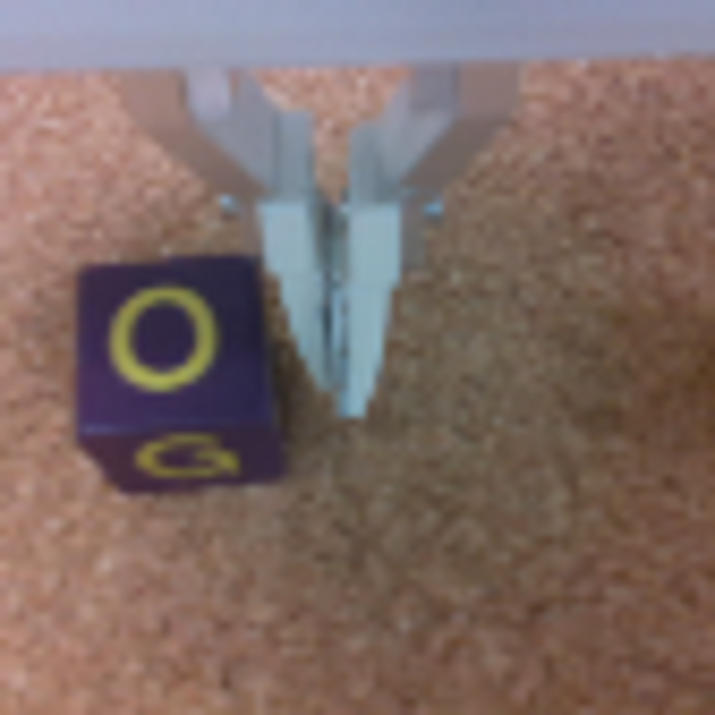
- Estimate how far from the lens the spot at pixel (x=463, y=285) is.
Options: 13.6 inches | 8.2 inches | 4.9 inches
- 8.2 inches
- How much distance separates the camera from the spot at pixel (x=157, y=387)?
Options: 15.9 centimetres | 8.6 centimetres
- 15.9 centimetres
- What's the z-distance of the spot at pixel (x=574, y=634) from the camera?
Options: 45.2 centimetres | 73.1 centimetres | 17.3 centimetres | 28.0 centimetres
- 17.3 centimetres
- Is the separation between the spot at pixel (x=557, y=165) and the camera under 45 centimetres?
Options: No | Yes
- Yes
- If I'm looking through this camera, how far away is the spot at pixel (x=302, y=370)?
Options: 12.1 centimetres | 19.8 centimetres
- 19.8 centimetres
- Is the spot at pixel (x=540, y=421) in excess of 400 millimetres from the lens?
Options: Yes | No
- No
